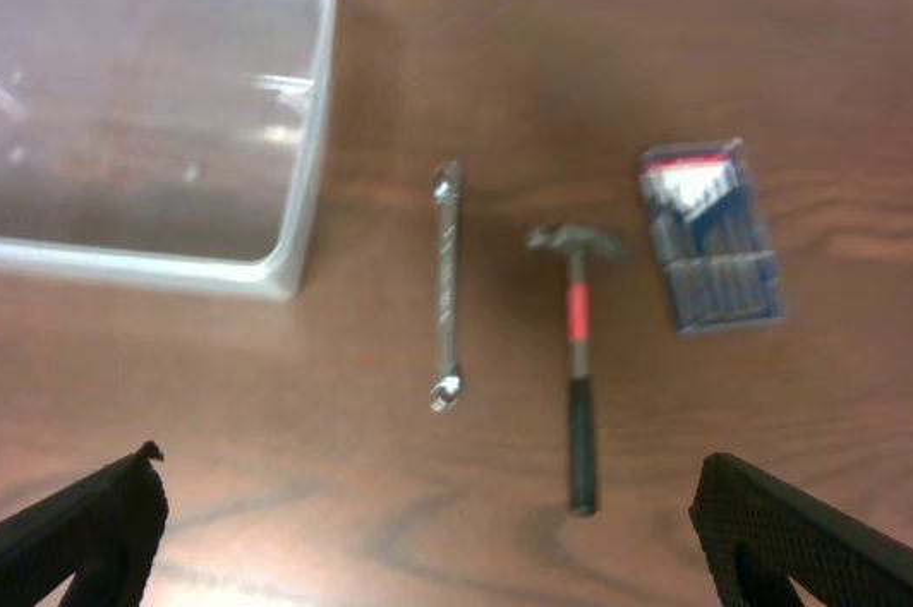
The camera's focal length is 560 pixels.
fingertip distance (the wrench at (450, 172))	13 in
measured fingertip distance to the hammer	12 in
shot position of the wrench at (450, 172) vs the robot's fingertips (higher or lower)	higher
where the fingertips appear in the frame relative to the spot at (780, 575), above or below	above
